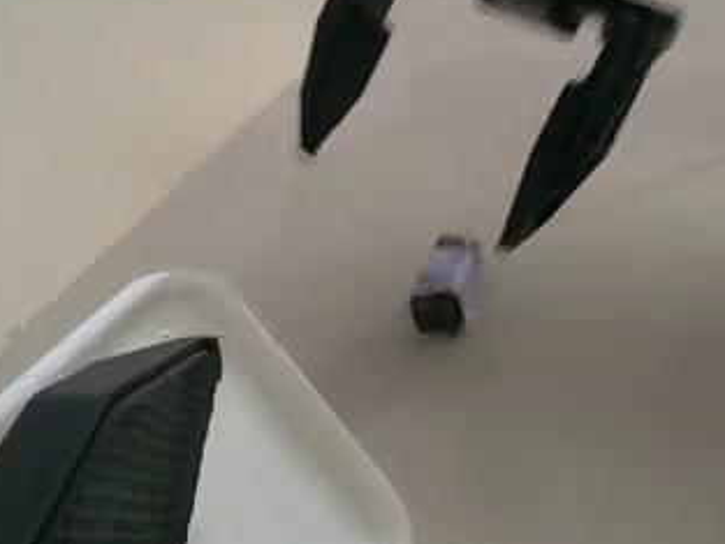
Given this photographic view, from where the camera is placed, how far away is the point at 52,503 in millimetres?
66

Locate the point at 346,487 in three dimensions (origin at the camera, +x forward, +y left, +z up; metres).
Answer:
(0.202, 0.003, -0.048)

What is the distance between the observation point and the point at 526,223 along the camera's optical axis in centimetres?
26.6

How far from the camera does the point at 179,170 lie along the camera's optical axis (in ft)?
1.486

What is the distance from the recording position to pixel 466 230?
1.157 ft

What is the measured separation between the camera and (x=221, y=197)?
423mm

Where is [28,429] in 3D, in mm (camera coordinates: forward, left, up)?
(75, 26, -13)

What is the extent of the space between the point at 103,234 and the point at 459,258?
182 mm

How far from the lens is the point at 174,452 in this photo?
0.091 meters

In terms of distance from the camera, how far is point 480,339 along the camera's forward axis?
0.299 m

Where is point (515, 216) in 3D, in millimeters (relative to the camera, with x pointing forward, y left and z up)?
(268, -45, 16)

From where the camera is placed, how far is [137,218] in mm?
420

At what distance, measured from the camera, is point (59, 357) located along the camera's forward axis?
0.166 m
